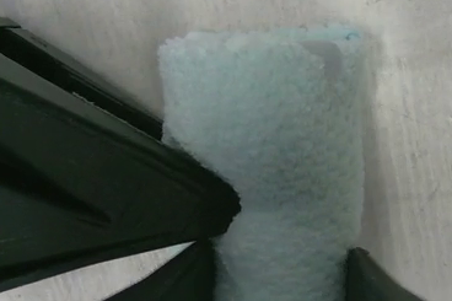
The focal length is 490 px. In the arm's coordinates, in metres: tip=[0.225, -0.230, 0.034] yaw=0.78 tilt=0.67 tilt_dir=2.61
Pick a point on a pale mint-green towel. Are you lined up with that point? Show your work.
Pale mint-green towel: at (273, 207)
Where the gripper would land if lowered vertically: (278, 256)
Offset right in the picture ≈ -0.001 m
Offset up in the picture ≈ 0.018 m
Picture right, in the arm's axes = (cos(yaw), sin(yaw)) = (cos(0.78), sin(0.78)) = (0.711, 0.703)
Picture up, in the arm's axes = (-sin(yaw), cos(yaw)) = (-0.703, 0.711)
Move = offset right × picture right + offset up × picture up = -0.001 × (0.711, 0.703) + 0.018 × (-0.703, 0.711) = (-0.013, 0.012) m
Target = tip + move = (0.225, -0.230) + (-0.013, 0.012) = (0.212, -0.218) m
Length of the move = √((-0.013)² + 0.012²) = 0.018 m
Lined up (within 0.02 m)? 0.018 < 0.02, so yes
